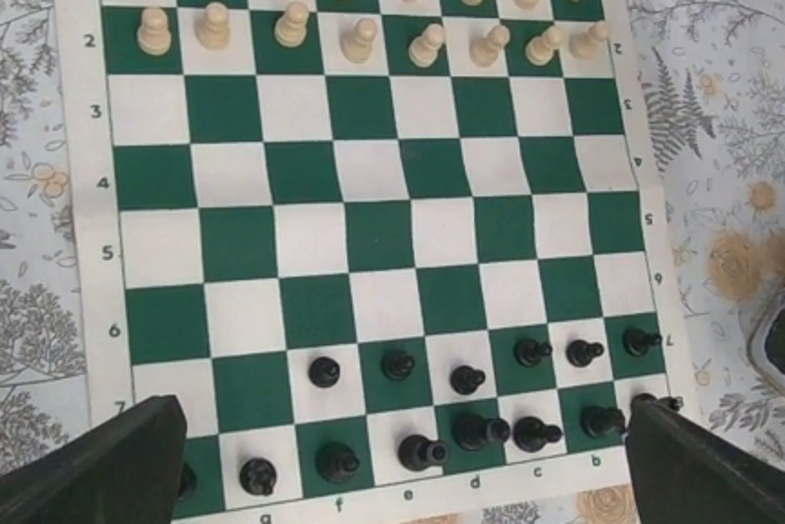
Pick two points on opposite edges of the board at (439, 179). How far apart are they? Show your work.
Real size ≈ 33.4 cm
Opposite edges: (76, 240), (650, 144)
Size in the image = √((650 − 76)² + (240 − 144)²) = 582 px
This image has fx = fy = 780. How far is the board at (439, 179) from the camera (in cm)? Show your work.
Depth = focal length × real size / size in the image = 780 × 33.4 / 582 = 44.8 cm
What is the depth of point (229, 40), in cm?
40.6
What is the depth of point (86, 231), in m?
0.366
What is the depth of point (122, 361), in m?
0.367
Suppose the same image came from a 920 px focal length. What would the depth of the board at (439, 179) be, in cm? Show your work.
Depth = focal length × real size / size in the image = 920 × 33.4 / 582 = 52.8 cm
